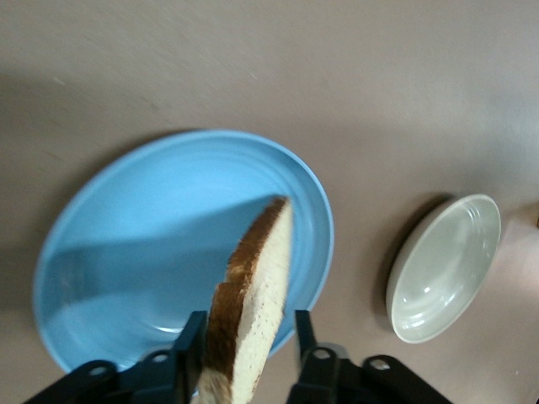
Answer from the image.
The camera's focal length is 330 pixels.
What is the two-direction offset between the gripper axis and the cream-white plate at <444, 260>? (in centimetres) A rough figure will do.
23 to the right / 3 down
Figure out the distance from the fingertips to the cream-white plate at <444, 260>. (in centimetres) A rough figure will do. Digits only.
34
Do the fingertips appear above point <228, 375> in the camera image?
yes
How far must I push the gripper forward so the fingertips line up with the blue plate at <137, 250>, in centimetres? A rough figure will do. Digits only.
4
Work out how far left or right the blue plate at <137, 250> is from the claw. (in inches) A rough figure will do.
3 to the left
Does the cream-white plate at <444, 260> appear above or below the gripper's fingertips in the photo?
above
